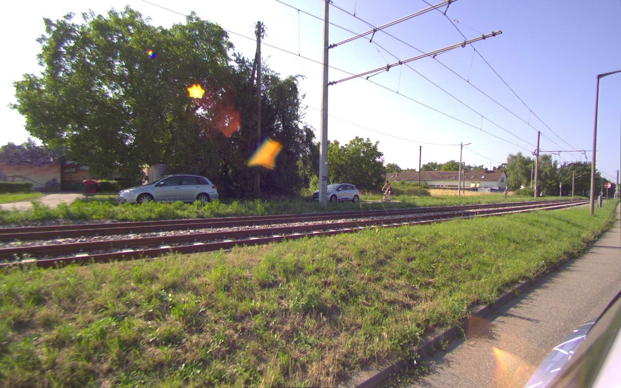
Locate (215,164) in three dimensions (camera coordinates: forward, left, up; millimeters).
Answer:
(19810, 5576, 1531)

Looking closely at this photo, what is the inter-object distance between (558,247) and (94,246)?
10.1 metres

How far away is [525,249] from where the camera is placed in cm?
729

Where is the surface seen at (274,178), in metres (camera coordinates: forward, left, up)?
(22.54, 2.22, 0.79)

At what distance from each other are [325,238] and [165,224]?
4961 millimetres

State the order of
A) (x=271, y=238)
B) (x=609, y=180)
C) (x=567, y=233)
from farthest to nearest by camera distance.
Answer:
(x=609, y=180), (x=567, y=233), (x=271, y=238)

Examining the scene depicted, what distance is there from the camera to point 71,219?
8561 mm

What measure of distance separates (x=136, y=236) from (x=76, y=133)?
55.1ft

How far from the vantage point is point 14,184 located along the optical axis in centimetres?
2862

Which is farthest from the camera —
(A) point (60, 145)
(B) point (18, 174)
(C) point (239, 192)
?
(B) point (18, 174)

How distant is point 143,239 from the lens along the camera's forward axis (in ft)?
19.5

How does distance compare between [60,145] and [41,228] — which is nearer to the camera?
[41,228]

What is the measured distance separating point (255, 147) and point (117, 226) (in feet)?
46.3

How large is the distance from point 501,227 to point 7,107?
26085 mm

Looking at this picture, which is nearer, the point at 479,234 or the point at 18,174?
the point at 479,234

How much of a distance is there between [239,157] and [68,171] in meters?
28.7

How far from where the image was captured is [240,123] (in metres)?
20.7

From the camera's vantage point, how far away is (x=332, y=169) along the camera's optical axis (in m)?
44.8

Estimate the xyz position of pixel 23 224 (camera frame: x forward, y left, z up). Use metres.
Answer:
(7.84, 6.91, -0.81)

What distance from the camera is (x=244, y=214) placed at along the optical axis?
12.1 m

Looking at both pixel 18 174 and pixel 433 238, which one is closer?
pixel 433 238

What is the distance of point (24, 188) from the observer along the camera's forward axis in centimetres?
2908

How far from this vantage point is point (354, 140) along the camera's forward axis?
4566cm
